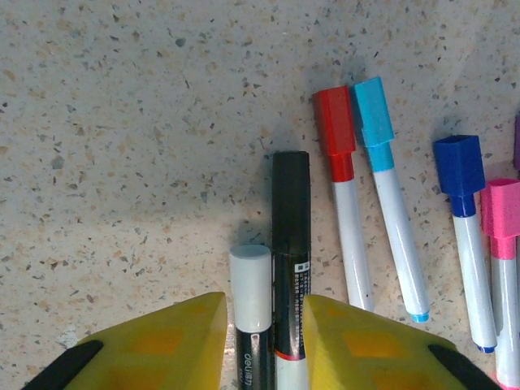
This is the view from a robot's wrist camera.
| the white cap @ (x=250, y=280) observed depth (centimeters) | 12 |
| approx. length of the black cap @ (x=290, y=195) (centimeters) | 4 |
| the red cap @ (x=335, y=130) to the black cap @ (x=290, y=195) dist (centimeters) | 3 |
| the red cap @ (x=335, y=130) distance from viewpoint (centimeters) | 12 |
